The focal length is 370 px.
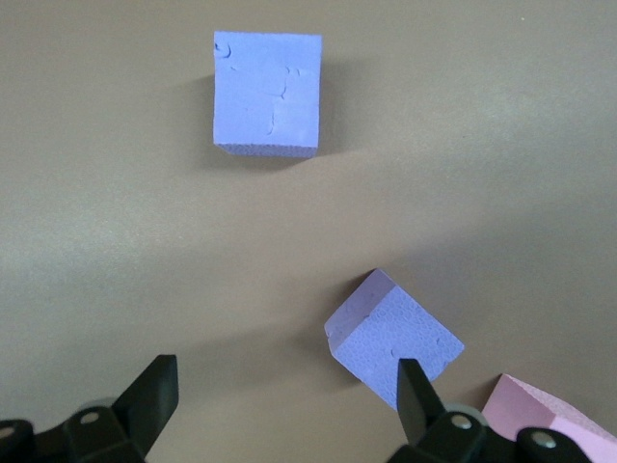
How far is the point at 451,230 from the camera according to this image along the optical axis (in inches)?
10.95

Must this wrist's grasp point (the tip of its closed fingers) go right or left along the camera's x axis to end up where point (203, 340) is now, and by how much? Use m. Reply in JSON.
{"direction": "left", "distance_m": 0.070}

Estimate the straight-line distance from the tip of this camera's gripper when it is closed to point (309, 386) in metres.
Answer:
0.132

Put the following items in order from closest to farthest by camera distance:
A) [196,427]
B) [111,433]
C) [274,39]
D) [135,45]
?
1. [111,433]
2. [274,39]
3. [135,45]
4. [196,427]

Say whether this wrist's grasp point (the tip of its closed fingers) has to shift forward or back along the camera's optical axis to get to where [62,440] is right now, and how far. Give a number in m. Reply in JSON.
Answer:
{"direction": "back", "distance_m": 0.064}

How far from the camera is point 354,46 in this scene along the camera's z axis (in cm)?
26.4

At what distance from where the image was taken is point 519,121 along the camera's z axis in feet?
0.894

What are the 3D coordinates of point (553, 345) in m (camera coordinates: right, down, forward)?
(0.189, 0.086, 0.289)

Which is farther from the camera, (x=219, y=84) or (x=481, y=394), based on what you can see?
(x=481, y=394)

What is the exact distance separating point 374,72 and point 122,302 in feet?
0.813

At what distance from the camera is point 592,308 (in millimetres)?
287

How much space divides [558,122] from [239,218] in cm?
24.6

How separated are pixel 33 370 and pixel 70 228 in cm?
11.2

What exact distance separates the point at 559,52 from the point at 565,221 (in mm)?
123

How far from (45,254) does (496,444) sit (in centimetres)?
29.9

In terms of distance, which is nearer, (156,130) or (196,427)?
(156,130)

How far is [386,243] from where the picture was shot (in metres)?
0.277

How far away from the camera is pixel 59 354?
27.6 cm

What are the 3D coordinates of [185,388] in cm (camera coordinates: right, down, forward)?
(-9.6, 11.6, 28.2)

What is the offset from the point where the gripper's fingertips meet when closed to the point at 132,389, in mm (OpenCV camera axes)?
(-48, -12, -44)

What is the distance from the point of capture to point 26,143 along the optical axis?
262mm

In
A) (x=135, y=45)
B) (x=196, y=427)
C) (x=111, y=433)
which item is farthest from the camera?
(x=196, y=427)

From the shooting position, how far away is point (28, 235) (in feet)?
0.878

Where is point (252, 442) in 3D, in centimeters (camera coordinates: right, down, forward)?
(-4.6, 16.0, 28.8)

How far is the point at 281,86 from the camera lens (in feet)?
0.682

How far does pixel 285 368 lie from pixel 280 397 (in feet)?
0.077

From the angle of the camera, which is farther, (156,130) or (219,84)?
(156,130)
